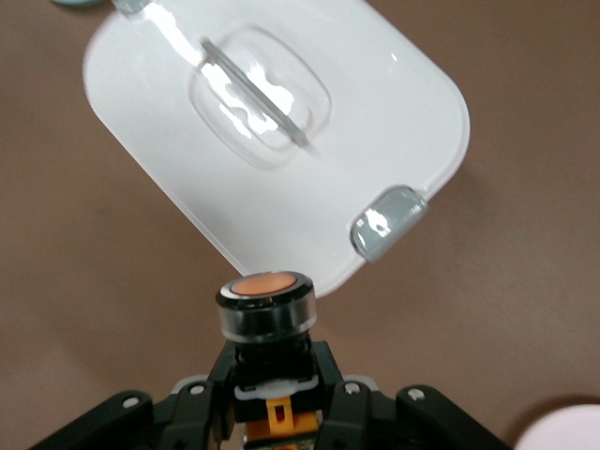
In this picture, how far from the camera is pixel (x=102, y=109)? Its depth is about 33.6 cm.
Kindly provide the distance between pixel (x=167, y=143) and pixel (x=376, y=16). About 20.9 cm apart.
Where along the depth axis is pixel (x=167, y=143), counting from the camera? Roughly 32.4 cm from the viewpoint.
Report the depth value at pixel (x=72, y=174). The depth is 50.8 cm.
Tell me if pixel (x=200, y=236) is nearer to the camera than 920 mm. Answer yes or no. yes
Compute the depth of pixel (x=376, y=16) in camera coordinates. It's 29.6 cm away.
